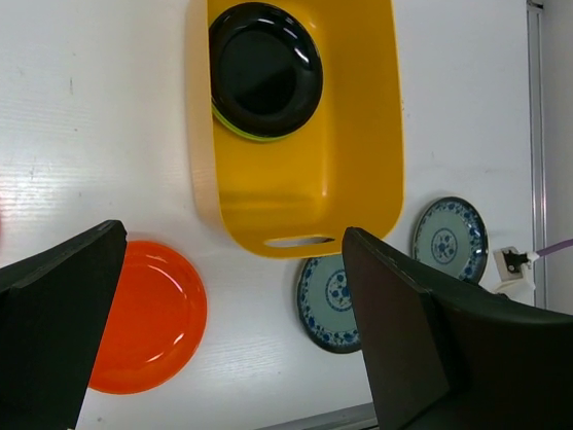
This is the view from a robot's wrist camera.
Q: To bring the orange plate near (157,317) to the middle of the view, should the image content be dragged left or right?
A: right
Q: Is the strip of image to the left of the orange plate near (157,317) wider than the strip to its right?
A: no
